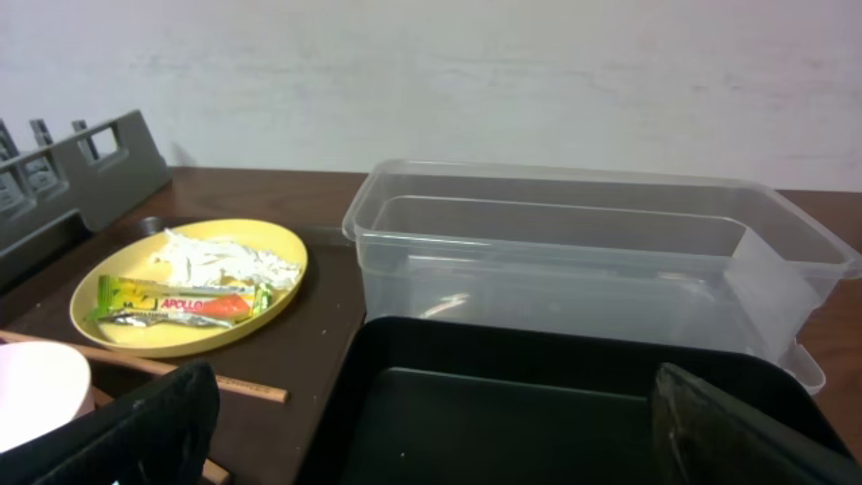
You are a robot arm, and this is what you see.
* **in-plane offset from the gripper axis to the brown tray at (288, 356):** 4.1 inches to the left; 5.5 inches down
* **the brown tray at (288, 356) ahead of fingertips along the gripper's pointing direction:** 7.3 inches
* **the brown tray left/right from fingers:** 4.1 inches to the left
